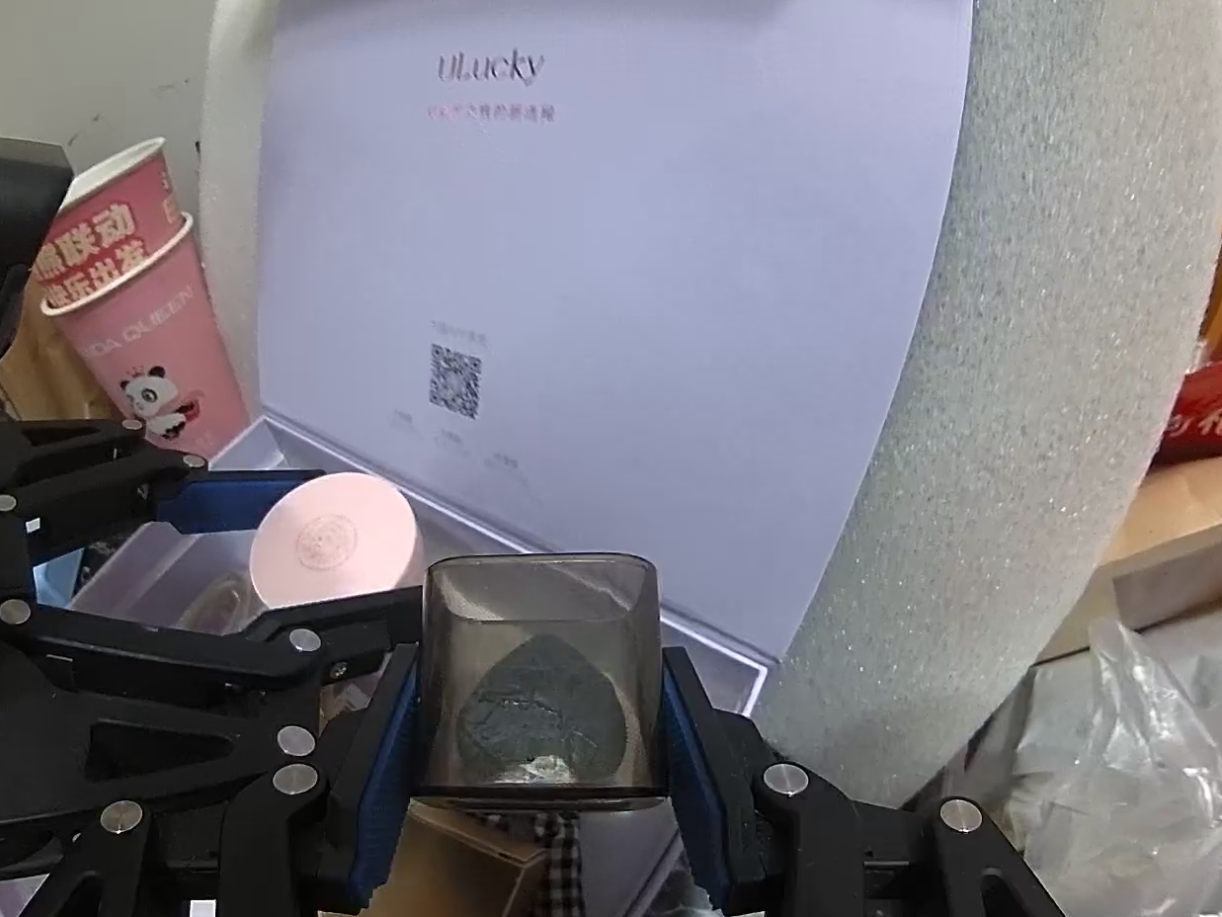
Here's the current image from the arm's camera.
The estimated width of the smoky translucent square cup at (539,653) is 4.3 centimetres.
The photo places the white foam block at (950,492) at a depth of 10.9 centimetres.
